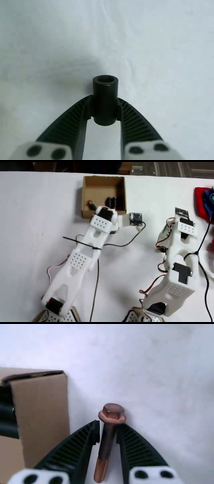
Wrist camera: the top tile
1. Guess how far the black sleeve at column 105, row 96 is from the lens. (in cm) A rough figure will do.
12cm.
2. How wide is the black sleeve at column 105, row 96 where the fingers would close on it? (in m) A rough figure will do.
0.02m.
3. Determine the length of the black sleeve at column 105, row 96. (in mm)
42mm.
